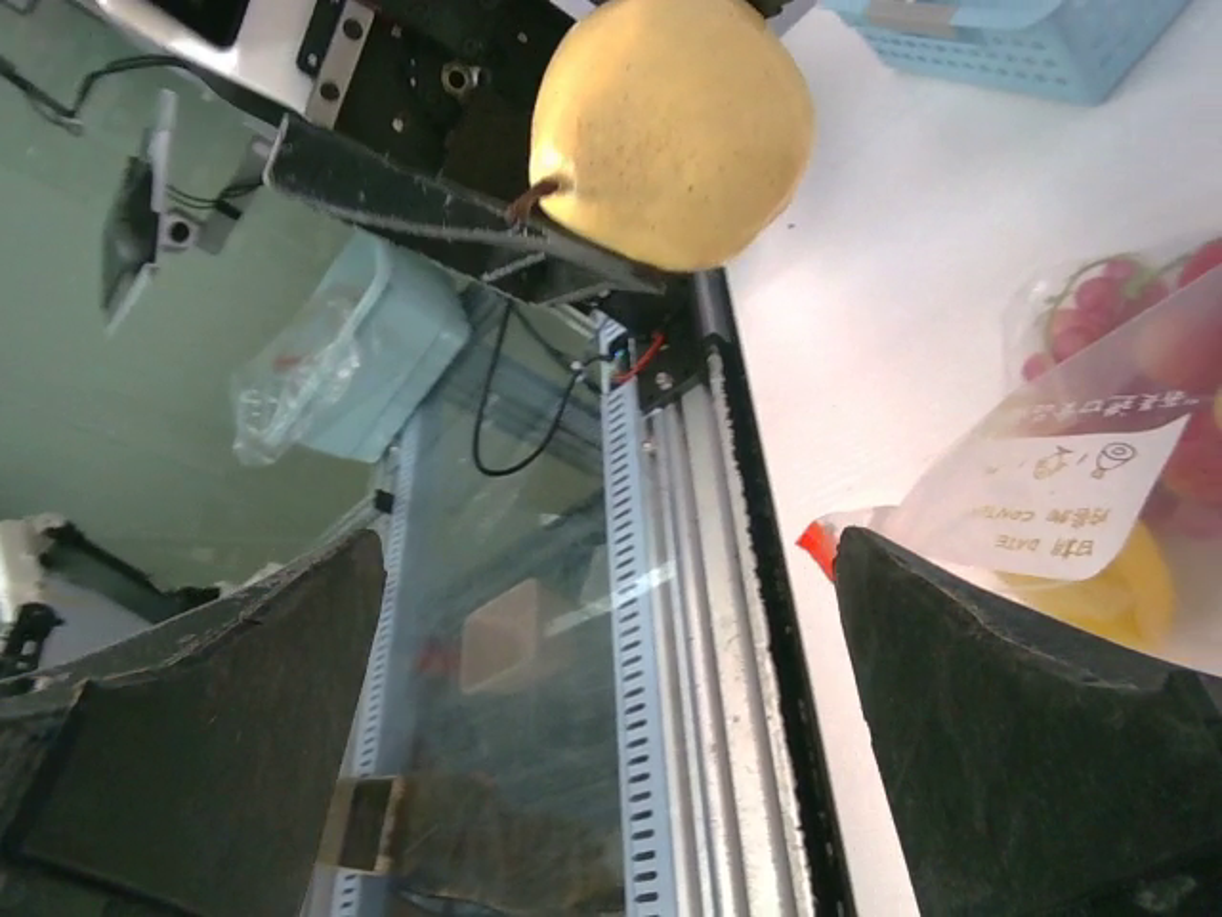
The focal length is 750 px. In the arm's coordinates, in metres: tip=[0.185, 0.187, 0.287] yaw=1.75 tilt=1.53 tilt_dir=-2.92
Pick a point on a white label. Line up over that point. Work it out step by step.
White label: at (1041, 505)
Where the gripper would land: (1093, 765)
Error right in the picture ~ 0.047 m (measured in the arm's xy plane; from this camera angle, the point appears left of the landing spot)
Error up in the picture ~ 0.047 m
Picture right, in the arm's axes = (cos(yaw), sin(yaw)) = (cos(1.75), sin(1.75)) = (-0.178, 0.984)
Picture up, in the arm's axes = (-sin(yaw), cos(yaw)) = (-0.984, -0.178)
Move = error right * picture right + error up * picture up = 0.047 * (-0.178, 0.984) + 0.047 * (-0.984, -0.178) = (-0.055, 0.038) m
New position = tip + move = (0.185, 0.187) + (-0.055, 0.038) = (0.130, 0.225) m
Length of the move = sqrt((-0.055)**2 + 0.038**2) = 0.067 m
Lined up before the move (within 0.02 m)? 0.067 >= 0.02, so no
